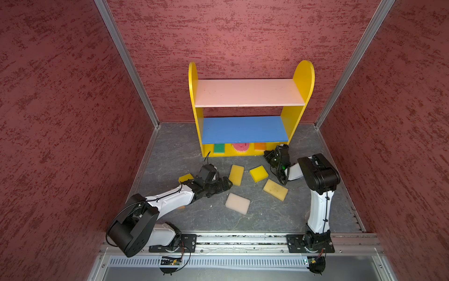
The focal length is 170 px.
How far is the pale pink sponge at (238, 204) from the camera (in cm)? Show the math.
Edges: (227, 199), (248, 208)
Physical size ≈ 11.5 cm
Apparent size = √((248 − 227)² + (208 − 199)²) = 23 px
Distance from the camera = focal length × physical size / apparent size = 170 × 11.5 / 23 = 85.0 cm
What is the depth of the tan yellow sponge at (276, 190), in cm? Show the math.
Edges: (265, 184), (286, 195)
Physical size ≈ 12.3 cm
Apparent size = √((286 − 265)² + (195 − 184)²) = 24 px
Distance from the camera = focal length × physical size / apparent size = 170 × 12.3 / 24 = 87.1 cm
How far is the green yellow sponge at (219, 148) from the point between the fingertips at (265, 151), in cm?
29.3
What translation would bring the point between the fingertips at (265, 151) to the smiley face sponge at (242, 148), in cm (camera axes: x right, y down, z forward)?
-14.6, -2.2, -2.7
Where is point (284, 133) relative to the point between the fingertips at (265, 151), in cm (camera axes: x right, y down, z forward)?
10.0, -11.2, -5.6
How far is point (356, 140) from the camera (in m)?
0.916
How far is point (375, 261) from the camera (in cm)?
72.4
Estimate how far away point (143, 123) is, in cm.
111.6
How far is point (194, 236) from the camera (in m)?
0.765
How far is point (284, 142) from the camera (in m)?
0.989
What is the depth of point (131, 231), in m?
0.422
